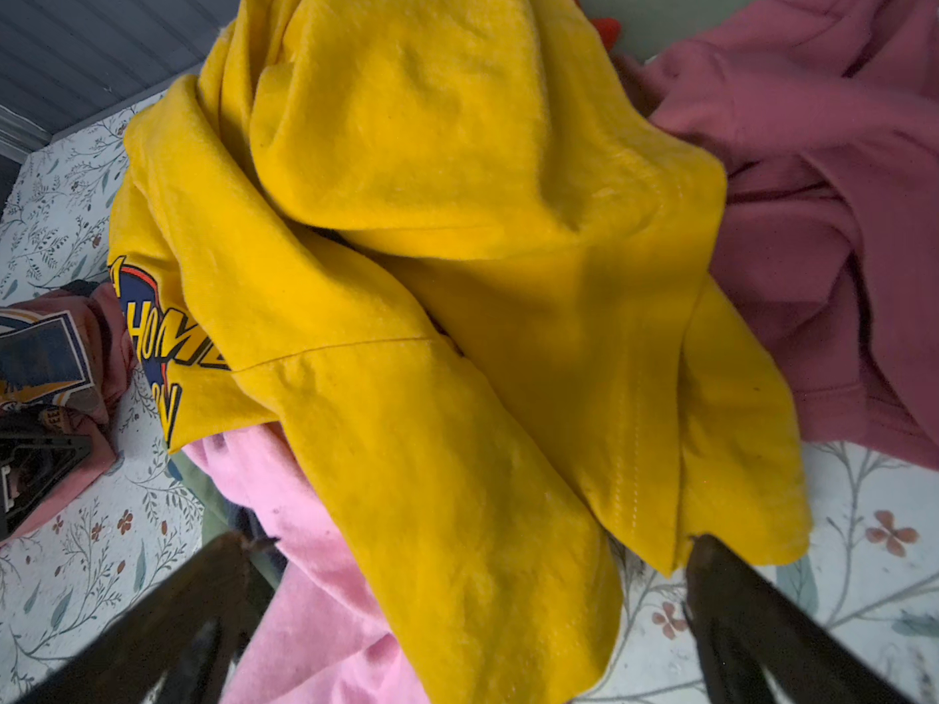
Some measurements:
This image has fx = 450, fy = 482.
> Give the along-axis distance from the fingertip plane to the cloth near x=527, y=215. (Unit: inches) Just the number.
2.6
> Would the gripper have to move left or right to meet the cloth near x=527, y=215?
right
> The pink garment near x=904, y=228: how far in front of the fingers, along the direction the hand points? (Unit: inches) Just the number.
2.9
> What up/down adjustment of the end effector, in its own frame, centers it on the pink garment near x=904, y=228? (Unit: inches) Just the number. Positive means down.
-1.7
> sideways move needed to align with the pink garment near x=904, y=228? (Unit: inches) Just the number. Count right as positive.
5.5
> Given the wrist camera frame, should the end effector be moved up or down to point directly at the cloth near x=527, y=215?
up
